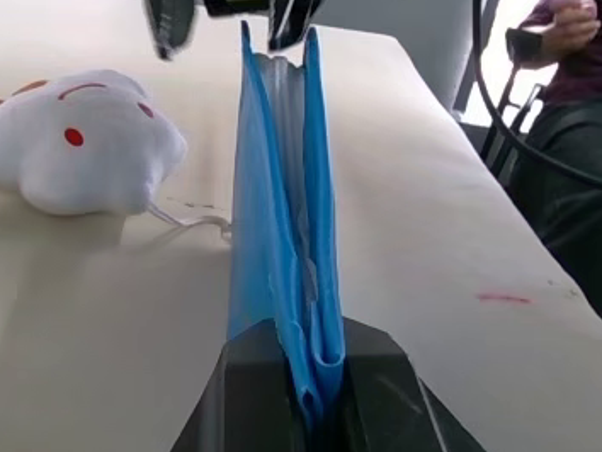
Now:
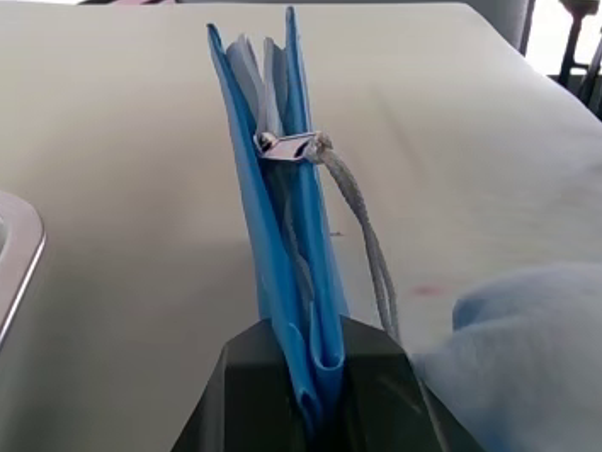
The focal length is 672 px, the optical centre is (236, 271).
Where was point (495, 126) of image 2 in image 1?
[382, 142]
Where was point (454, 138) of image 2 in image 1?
[342, 145]
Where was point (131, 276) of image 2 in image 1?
[8, 212]
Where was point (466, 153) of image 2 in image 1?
[348, 159]
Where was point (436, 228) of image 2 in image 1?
hidden
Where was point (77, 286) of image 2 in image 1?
out of view
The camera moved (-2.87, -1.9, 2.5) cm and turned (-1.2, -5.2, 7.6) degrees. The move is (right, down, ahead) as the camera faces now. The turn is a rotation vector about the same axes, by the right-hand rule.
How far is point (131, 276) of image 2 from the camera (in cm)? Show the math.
Match in image 1: (8, 212)
Lens distortion: small
Without the rotation = (8, 212) rotated by (1.2, 5.2, -7.6) degrees = (67, 226)
Disparity in x = 67 − 131 = -64 px
Pixels from centre = 67 − 236 = -169 px
Depth = (focal length × move right − pixels from centre × move ahead) / disparity = (672 × (-2.87) − (-169) × 2.5) / (-64) = (-1928.64 − (-422.5)) / (-64) = -1506.14 / (-64) = 23.5 cm
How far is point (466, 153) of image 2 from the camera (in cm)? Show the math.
Match in image 1: (348, 159)
Lens distortion: small
Without the rotation = (348, 159) rotated by (1.2, 5.2, -7.6) degrees = (395, 124)
Disparity in x = 395 − 466 = -71 px
Pixels from centre = 395 − 236 = 159 px
Depth = (focal length × move right − pixels from centre × move ahead) / disparity = (672 × (-2.87) − 159 × 2.5) / (-71) = (-1928.64 − 397.5) / (-71) = -2326.14 / (-71) = 32.8 cm
